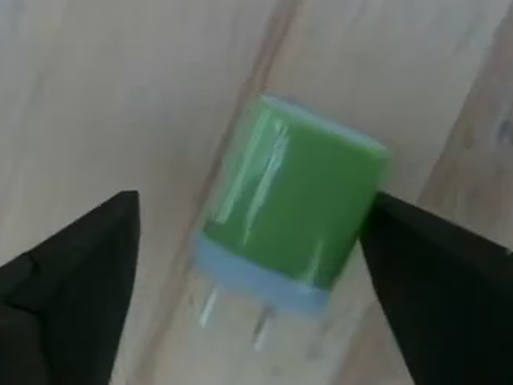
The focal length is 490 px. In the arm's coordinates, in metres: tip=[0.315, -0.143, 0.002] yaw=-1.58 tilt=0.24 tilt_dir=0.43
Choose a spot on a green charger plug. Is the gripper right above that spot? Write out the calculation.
Green charger plug: at (293, 215)
Spot straight below the gripper: (246, 206)
Gap right in the picture: about 0.009 m
Gap up in the picture: about 0.005 m
Picture right, in the arm's axes = (cos(yaw), sin(yaw)) = (cos(-1.58), sin(-1.58)) = (-0.009, -1.000)
Picture up, in the arm's axes = (-sin(yaw), cos(yaw)) = (1.000, -0.009)
Move = gap right * picture right + gap up * picture up = 0.009 * (-0.009, -1.000) + 0.005 * (1.000, -0.009) = (0.005, -0.009) m
Goal = tip + move = (0.315, -0.143) + (0.005, -0.009) = (0.320, -0.152) m
Length of the move = sqrt(0.005^2 + (-0.009)^2) = 0.010 m
Lined up (within 0.02 m)? 0.010 < 0.02, so yes
